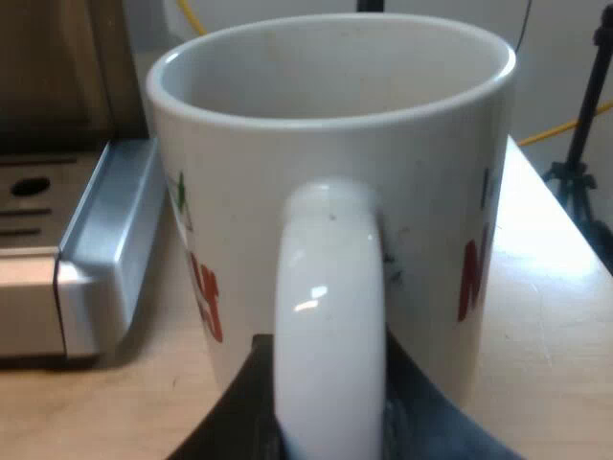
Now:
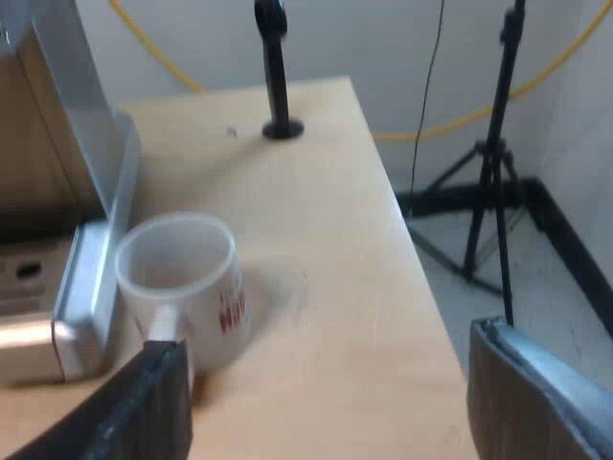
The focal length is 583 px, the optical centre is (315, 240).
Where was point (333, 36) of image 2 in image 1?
hidden
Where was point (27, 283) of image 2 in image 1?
[26, 204]
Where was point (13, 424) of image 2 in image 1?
out of view
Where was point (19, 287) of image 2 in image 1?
[14, 208]
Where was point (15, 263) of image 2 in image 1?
[13, 177]
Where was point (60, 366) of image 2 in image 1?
[62, 331]
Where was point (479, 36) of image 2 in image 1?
[554, 53]
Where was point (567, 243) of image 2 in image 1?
out of view
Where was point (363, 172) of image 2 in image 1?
hidden
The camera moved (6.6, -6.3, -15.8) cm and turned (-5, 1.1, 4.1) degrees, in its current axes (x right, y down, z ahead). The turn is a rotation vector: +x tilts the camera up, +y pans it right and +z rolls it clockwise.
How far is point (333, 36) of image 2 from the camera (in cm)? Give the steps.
Same point in image 1: hidden, so can't triangulate
Depth ≈ 132.3 cm
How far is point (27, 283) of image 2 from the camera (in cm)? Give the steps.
Same point in image 1: (26, 204)
Lens distortion: small
Without the rotation = (26, 204) rotated by (5, -1.1, -4.1) degrees = (6, 174)
Disparity in y = 174 − 283 = -109 px
Pixels from centre = 174 − 240 = -66 px
Depth = (focal length × move down − pixels from centre × move ahead) / disparity = (583 × (-6.3) − (-66) × (-15.8)) / (-109) = (-3672.9 − 1042.8) / (-109) = -4715.7 / (-109) = 43.3 cm
